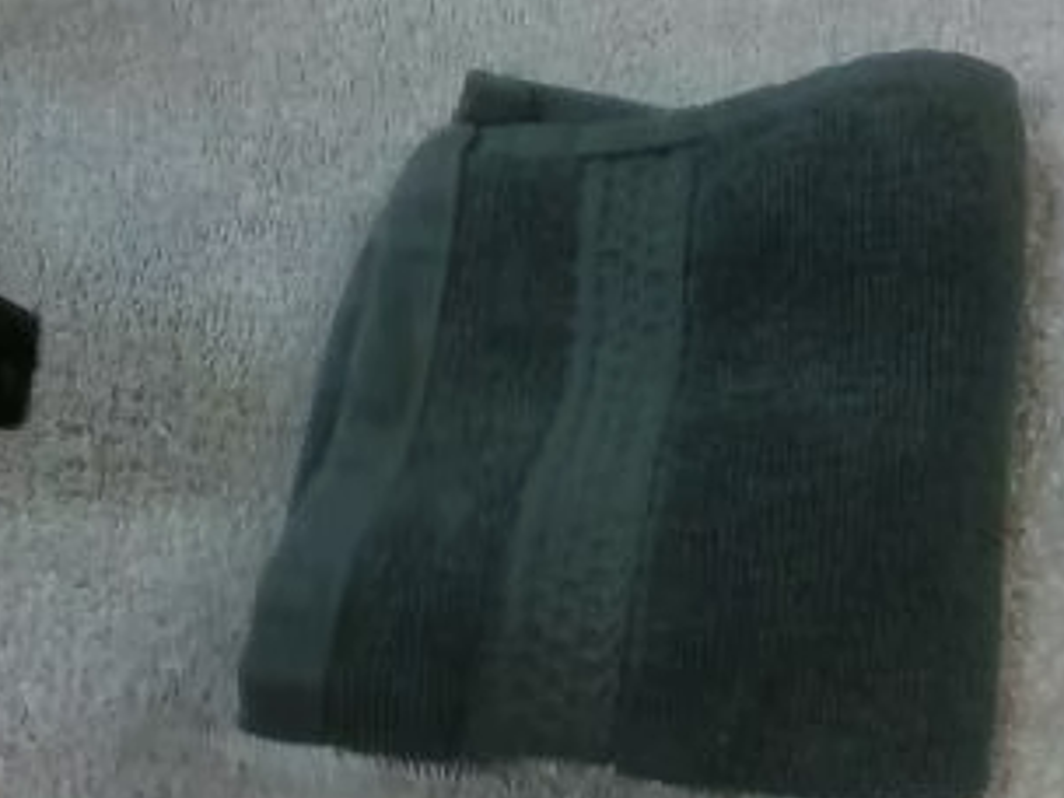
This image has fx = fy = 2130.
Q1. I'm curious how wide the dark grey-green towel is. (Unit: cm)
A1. Roughly 14.9 centimetres.

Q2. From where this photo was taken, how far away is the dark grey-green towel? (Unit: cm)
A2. 43.4 centimetres, roughly.

